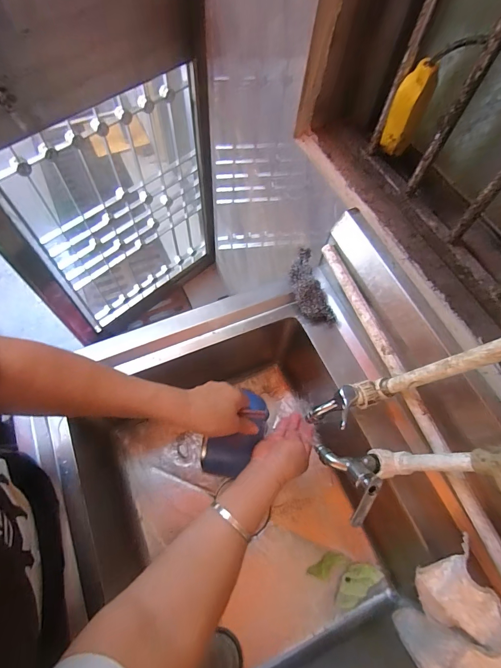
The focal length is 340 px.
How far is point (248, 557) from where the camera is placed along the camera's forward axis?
0.62 meters

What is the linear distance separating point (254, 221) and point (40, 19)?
2.947 ft

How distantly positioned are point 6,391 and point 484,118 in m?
0.68

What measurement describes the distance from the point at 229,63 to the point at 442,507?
1082 mm

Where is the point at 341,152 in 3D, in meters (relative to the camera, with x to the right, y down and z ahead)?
(0.162, -0.325, 0.634)

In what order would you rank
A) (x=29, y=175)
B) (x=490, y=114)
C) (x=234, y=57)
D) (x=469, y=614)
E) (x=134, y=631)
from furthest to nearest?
(x=234, y=57)
(x=29, y=175)
(x=490, y=114)
(x=469, y=614)
(x=134, y=631)

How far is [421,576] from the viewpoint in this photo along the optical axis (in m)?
0.42

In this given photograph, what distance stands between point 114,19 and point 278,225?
0.87 m

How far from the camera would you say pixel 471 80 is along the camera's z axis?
42.0cm

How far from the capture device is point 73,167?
0.86 meters

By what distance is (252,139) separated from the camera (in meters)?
1.12

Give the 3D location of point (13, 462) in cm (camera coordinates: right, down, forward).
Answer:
(-30.6, 16.6, 42.8)

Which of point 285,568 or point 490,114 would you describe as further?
point 285,568

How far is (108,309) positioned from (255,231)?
0.69 meters

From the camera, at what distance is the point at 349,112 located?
628mm

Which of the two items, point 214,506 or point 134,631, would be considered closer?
point 134,631

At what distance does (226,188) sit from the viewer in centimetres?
127.2

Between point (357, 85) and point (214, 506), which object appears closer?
point (214, 506)

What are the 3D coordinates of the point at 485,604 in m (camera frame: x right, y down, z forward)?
(0.259, 0.300, 0.369)

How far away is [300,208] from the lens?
1.41 m

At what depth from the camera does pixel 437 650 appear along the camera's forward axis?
412mm

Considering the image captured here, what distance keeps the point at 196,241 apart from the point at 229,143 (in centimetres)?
42.0

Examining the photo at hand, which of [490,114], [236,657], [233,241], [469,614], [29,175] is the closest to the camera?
[469,614]
